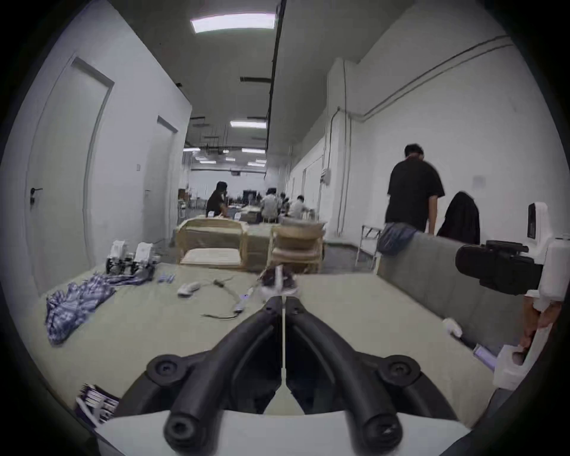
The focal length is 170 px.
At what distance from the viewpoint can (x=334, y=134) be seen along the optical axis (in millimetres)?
3651

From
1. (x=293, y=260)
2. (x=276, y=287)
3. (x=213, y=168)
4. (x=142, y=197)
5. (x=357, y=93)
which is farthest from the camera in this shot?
(x=213, y=168)

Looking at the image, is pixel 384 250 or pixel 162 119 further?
pixel 162 119

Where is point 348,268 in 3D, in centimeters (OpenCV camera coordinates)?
(103.5, 64.8, 256.6)

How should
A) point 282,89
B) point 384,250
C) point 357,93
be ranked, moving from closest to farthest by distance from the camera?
point 384,250 < point 357,93 < point 282,89

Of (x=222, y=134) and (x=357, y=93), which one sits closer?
(x=357, y=93)

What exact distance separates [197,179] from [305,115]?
16.574 feet

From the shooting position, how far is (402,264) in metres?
0.865

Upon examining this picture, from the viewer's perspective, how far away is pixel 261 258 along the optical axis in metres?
2.022

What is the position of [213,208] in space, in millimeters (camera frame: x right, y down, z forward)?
(-1353, -378, 2993)

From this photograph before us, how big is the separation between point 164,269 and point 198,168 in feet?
22.364

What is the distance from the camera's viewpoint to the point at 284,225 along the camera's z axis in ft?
4.862

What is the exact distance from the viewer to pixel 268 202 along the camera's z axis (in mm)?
4726

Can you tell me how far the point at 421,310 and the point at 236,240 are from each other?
186.5 centimetres

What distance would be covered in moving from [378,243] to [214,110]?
7.516 meters

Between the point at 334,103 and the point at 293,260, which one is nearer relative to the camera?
the point at 293,260

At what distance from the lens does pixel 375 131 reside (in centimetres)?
289.9

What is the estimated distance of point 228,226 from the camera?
59.82 inches

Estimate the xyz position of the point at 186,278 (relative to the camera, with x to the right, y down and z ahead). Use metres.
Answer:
(-0.539, 0.274, 0.797)

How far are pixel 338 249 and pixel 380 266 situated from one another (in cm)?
272.1

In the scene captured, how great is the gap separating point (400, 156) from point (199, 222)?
3119 mm

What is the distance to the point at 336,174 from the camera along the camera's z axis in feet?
11.871

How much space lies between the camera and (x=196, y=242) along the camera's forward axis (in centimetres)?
189.8
